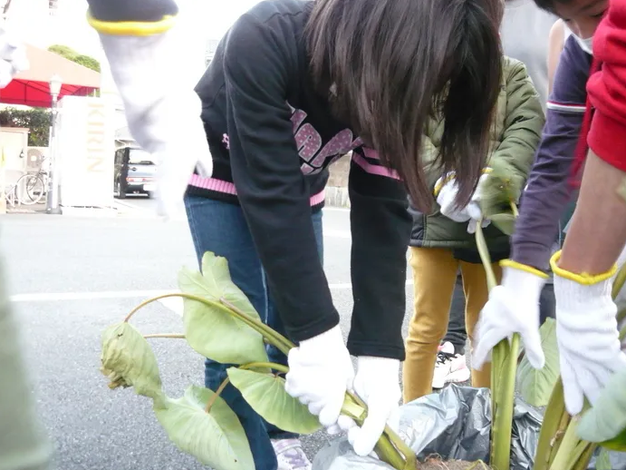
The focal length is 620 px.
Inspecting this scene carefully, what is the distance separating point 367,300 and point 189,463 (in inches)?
23.3

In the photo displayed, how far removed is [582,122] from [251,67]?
1.65 feet

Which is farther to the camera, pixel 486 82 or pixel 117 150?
pixel 117 150

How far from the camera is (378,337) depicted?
87cm

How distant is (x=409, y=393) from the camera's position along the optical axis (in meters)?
1.32

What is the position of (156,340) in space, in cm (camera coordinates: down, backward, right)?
(35, -204, -52)

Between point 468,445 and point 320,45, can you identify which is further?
point 468,445

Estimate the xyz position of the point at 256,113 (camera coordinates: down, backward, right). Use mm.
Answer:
(-145, -738, -67)

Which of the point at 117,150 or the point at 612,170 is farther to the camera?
the point at 117,150

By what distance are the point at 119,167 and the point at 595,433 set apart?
1063 cm

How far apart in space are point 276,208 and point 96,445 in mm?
810

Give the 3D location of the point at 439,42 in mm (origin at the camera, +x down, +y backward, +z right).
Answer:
(-202, -648, 133)

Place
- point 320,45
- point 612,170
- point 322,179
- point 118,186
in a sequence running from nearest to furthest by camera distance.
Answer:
point 612,170 < point 320,45 < point 322,179 < point 118,186

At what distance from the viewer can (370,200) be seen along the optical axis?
0.91 metres

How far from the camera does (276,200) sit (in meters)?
0.76

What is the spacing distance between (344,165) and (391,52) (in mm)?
10476

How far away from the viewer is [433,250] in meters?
1.31

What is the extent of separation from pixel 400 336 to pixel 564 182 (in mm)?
354

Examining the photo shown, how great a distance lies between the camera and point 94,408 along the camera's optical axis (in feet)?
4.78

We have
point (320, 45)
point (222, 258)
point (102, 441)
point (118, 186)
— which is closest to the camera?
point (320, 45)

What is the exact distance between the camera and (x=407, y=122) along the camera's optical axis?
2.26 feet

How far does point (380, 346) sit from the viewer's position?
0.87 meters

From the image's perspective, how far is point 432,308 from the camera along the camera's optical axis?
1.30 m
